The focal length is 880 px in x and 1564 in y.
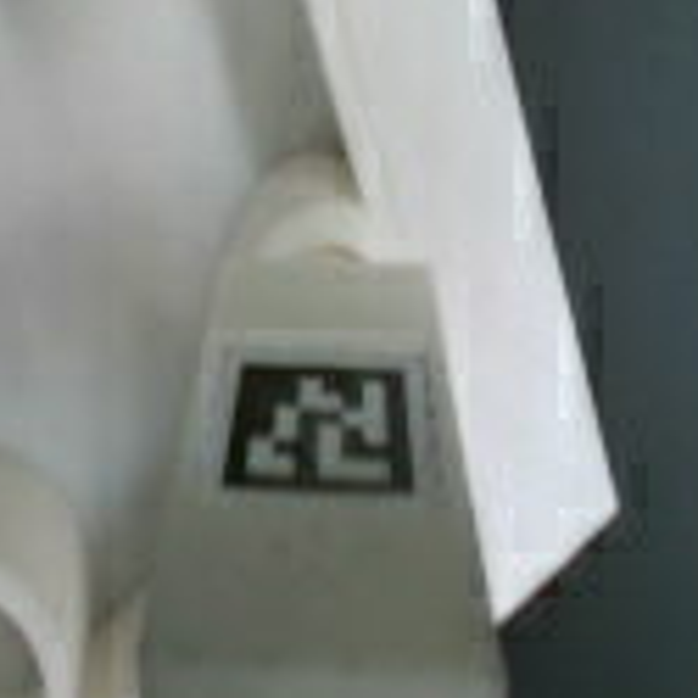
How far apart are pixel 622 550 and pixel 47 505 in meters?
0.12

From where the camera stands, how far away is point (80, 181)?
0.16m

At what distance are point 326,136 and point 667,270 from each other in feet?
0.23

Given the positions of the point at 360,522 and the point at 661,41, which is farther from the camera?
the point at 661,41

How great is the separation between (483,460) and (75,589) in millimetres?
77

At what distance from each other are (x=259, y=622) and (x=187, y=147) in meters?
0.10

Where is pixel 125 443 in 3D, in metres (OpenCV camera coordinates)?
(-0.044, 0.011, 0.172)

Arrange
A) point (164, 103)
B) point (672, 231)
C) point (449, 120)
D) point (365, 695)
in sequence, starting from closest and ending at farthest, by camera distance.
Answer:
1. point (365, 695)
2. point (449, 120)
3. point (164, 103)
4. point (672, 231)

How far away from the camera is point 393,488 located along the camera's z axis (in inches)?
3.38

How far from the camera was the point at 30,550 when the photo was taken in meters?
0.15

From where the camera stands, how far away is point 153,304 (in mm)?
168

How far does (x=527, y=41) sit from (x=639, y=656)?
0.08m

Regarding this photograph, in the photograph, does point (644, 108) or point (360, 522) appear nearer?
point (360, 522)

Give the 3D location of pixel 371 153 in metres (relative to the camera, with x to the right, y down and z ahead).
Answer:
(0.003, -0.017, 0.141)

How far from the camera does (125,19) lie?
0.521 ft

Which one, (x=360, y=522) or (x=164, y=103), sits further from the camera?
(x=164, y=103)

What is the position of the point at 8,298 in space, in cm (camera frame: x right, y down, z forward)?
(-6.5, -0.6, 16.4)

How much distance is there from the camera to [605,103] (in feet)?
0.58

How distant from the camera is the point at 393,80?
140 millimetres

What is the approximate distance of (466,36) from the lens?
5.51 inches

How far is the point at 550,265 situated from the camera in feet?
0.49

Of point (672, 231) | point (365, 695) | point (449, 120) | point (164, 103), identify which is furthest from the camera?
point (672, 231)

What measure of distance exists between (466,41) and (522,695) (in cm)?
9.0
